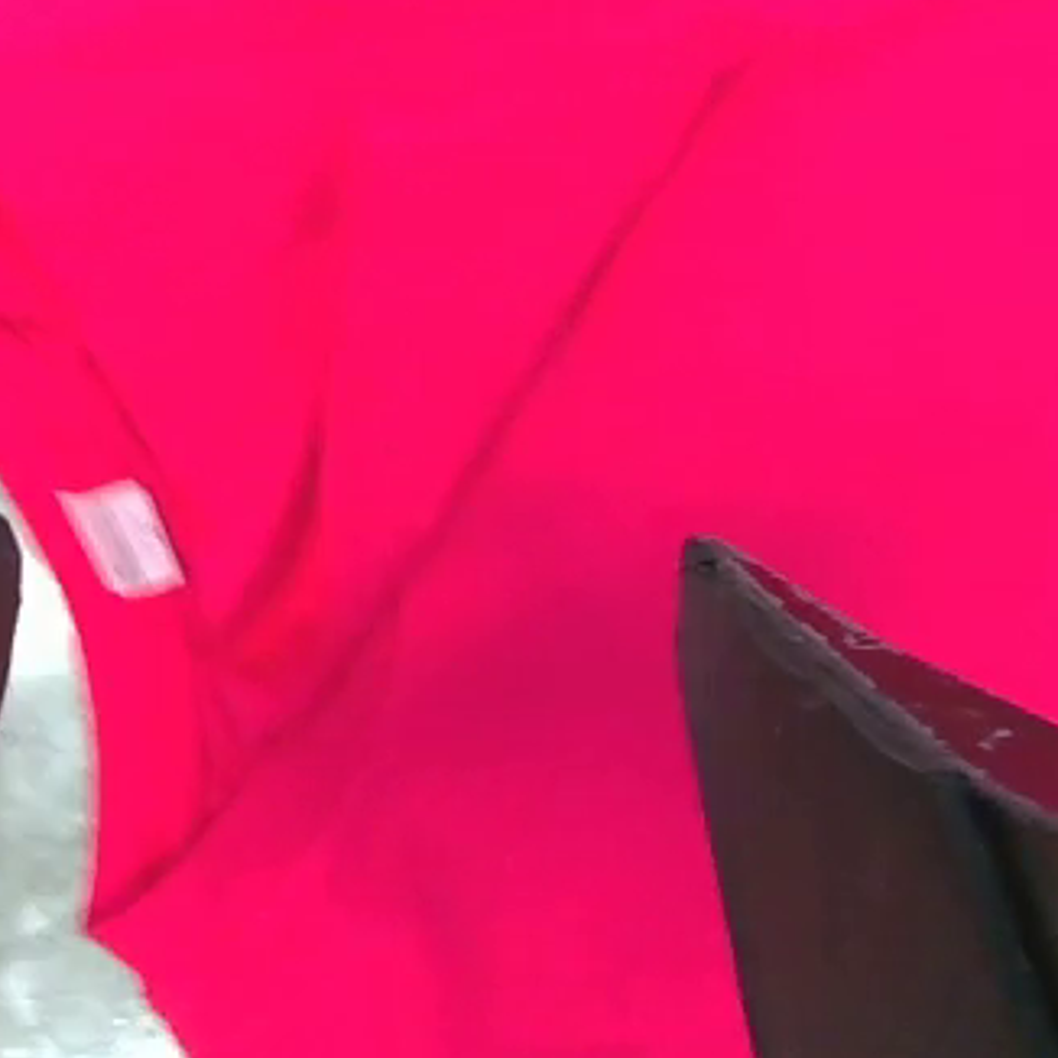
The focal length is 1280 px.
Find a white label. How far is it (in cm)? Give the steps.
Pixel: (115, 517)
Edge pixels: (102, 489), (144, 595)
Apparent size = sqrt((144 - 102)**2 + (595 - 489)**2) = 114 px
Actual size ~ 2.7 cm
Depth = focal length * actual size / apparent size = 1280 * 2.7 / 114 = 30.3 cm
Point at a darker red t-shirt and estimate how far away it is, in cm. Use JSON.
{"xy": [864, 144], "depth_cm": 33.5}
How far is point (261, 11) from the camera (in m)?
0.326
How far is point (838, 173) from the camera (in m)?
0.334
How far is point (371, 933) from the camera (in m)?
0.299
